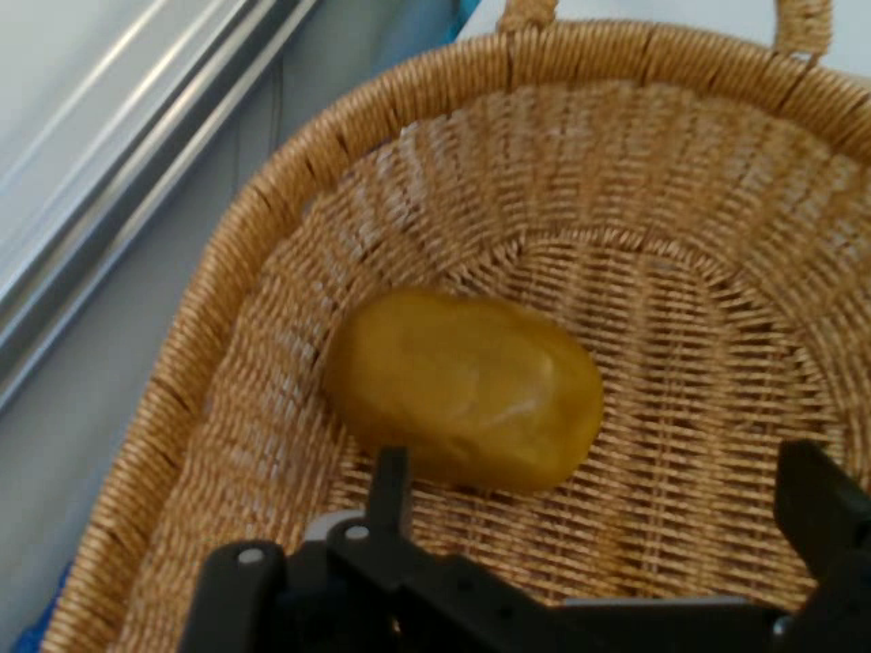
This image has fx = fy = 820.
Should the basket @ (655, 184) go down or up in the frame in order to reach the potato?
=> Down.
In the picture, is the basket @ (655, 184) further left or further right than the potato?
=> Right.
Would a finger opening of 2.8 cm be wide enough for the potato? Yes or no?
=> No.
